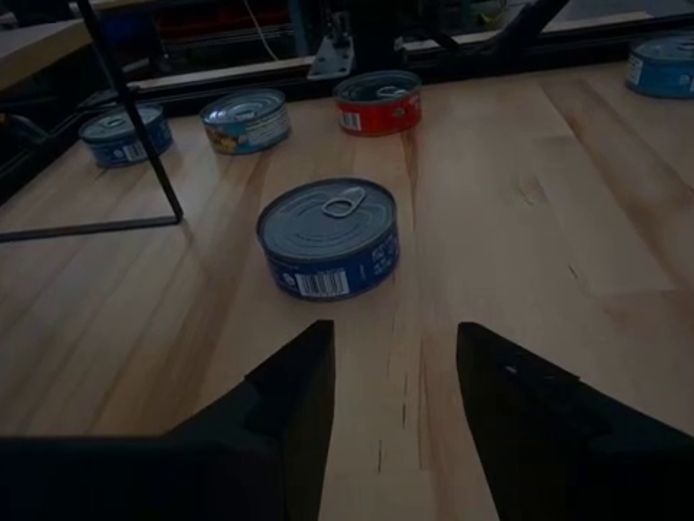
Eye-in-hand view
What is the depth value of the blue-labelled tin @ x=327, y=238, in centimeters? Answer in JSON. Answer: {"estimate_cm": 26.5}
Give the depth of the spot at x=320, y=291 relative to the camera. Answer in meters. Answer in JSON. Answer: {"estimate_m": 0.264}
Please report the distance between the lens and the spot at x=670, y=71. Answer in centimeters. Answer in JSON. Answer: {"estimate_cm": 39.0}
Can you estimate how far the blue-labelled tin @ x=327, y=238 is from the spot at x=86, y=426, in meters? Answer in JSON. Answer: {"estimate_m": 0.153}
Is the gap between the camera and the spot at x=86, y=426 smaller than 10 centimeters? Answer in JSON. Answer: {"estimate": false}
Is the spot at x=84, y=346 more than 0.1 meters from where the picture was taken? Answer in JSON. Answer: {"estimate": true}
